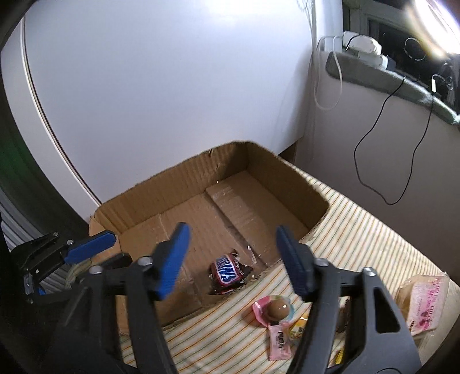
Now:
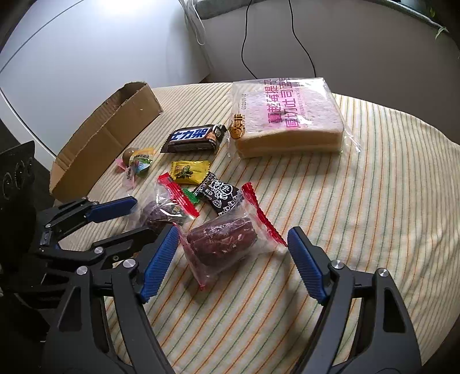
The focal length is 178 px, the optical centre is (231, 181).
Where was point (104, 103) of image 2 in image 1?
[206, 153]
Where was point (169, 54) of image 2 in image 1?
[285, 102]
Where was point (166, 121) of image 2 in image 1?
hidden
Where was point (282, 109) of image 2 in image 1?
out of view
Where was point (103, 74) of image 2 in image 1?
[209, 93]
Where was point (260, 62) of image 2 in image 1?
[367, 162]
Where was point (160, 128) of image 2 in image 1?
hidden
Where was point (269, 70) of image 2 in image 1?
[371, 173]
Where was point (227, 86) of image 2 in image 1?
[381, 235]
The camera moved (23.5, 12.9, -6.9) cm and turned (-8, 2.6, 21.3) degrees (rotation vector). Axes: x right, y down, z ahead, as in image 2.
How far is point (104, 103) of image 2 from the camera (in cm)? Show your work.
In image 1: (206, 153)
Lens distortion: too large to triangulate
Depth ≈ 31.1 cm
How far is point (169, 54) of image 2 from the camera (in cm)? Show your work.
In image 1: (285, 102)
Lens distortion: too large to triangulate
Depth ≈ 45.6 cm
